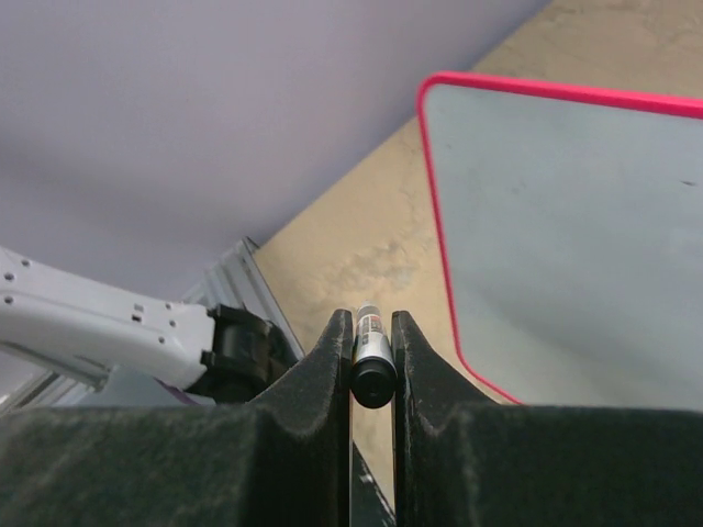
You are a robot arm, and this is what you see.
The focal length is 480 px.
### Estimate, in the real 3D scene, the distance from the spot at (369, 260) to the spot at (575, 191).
approx. 377mm

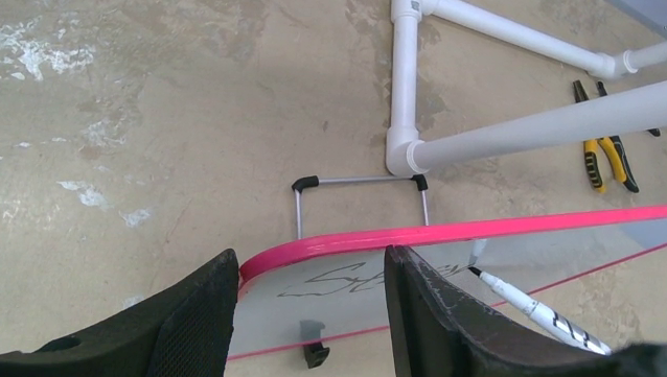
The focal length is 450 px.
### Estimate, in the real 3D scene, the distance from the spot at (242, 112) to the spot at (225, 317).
approx. 311mm

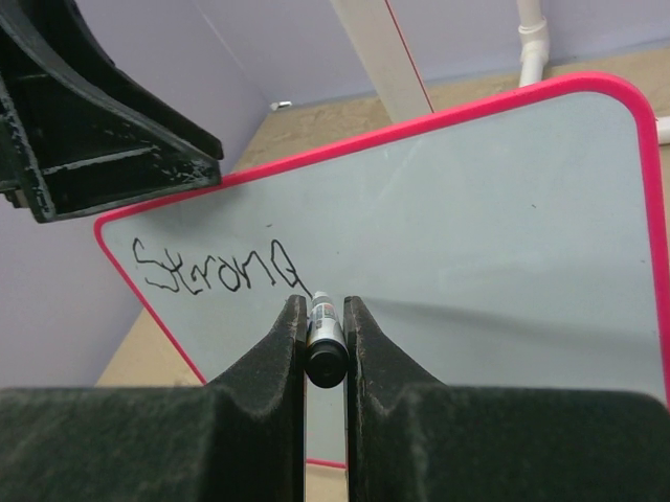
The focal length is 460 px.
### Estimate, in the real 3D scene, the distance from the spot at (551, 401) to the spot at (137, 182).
approx. 226mm

